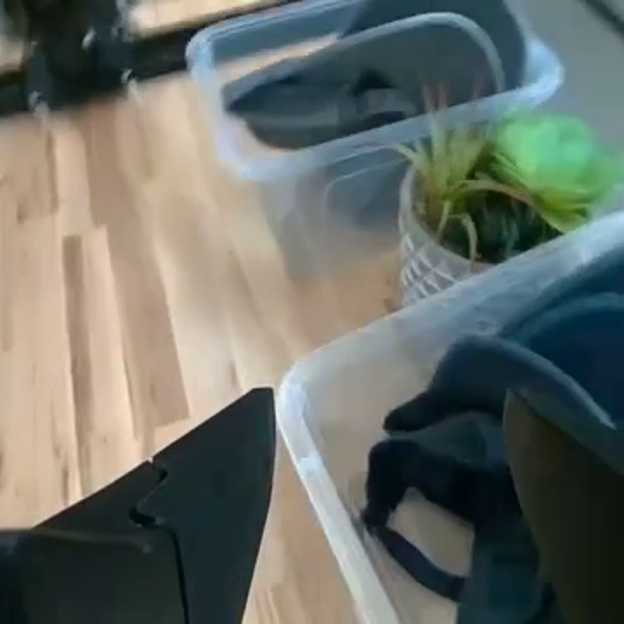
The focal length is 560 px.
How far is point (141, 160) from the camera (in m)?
0.61
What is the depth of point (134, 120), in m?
0.65
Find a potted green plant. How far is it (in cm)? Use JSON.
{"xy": [512, 181], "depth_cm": 33.0}
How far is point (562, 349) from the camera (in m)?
0.28
